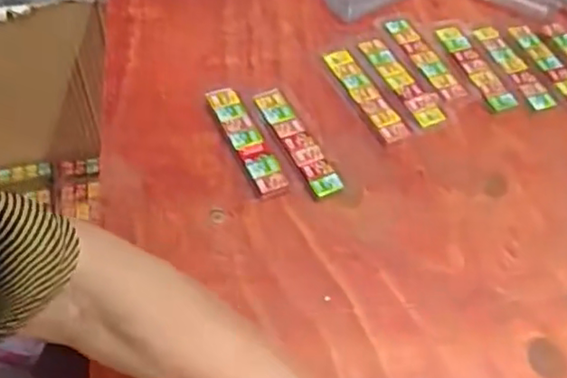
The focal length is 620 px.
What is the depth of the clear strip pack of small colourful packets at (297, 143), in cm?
52.2
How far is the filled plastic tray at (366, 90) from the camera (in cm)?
56.3
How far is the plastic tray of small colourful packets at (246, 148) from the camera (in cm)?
51.9
